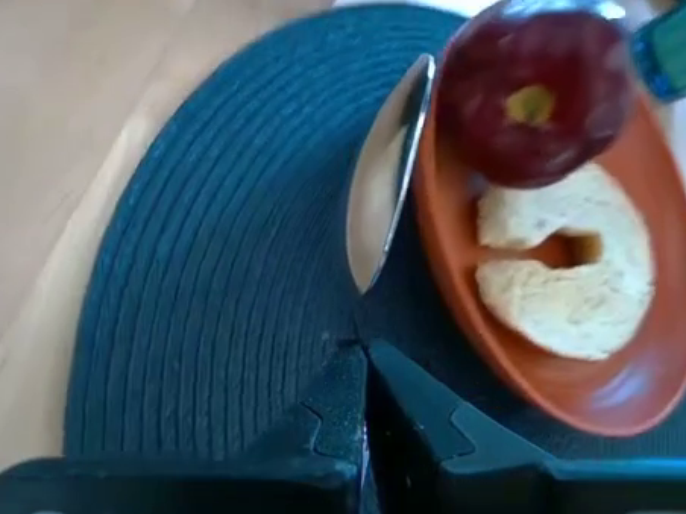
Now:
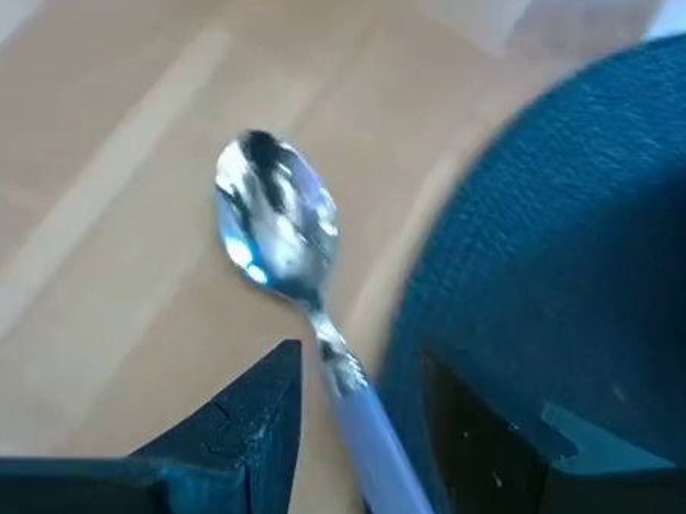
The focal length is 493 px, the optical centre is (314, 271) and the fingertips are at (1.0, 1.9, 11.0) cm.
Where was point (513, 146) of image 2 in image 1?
[210, 106]
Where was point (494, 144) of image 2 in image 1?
[190, 103]
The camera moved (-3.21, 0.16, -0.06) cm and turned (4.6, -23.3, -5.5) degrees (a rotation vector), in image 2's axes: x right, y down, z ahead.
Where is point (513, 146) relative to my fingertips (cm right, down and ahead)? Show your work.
In image 1: (210, 106)
Lens distortion: small
With the camera's turn undone = (210, 106) rotated by (-4.6, 23.3, 5.5) degrees = (427, 149)
Parallax in x = 427 - 513 = -86 px
Pixels from centre = 427 - 314 = 113 px
Depth = (focal length * move right - pixels from centre * move ahead) / parallax = (493 * (-3.21) - 113 * (-0.06)) / (-86) = (-1582.53 - (-6.78)) / (-86) = -1575.75 / (-86) = 18.3 cm
Right of the camera = (x - centre x) * depth / focal length = (513 - 314) * 18.3 / 493 = 7.4 cm
Down from the camera = (y - centre y) * depth / focal length = (146 - 271) * 18.3 / 493 = -4.6 cm
From the fingertips = (right, down, depth) - fingertips = (7.4, -4.6, 18.3) - (1.0, 1.9, 11.0) = (6.4, -6.5, 7.3) cm
Between the fingers? no
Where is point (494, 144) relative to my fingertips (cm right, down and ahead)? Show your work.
In image 1: (190, 103)
Lens distortion: small
With the camera's turn undone = (190, 103) rotated by (-4.6, 23.3, 5.5) degrees = (408, 147)
Parallax in x = 408 - 494 = -86 px
Pixels from centre = 408 - 314 = 94 px
Depth = (focal length * move right - pixels from centre * move ahead) / parallax = (493 * (-3.21) - 94 * (-0.06)) / (-86) = (-1582.53 - (-5.64)) / (-86) = -1576.89 / (-86) = 18.3 cm
Right of the camera = (x - centre x) * depth / focal length = (494 - 314) * 18.3 / 493 = 6.7 cm
Down from the camera = (y - centre y) * depth / focal length = (144 - 271) * 18.3 / 493 = -4.7 cm
From the fingertips = (right, down, depth) - fingertips = (6.7, -4.7, 18.3) - (1.0, 1.9, 11.0) = (5.7, -6.6, 7.3) cm
Between the fingers? no
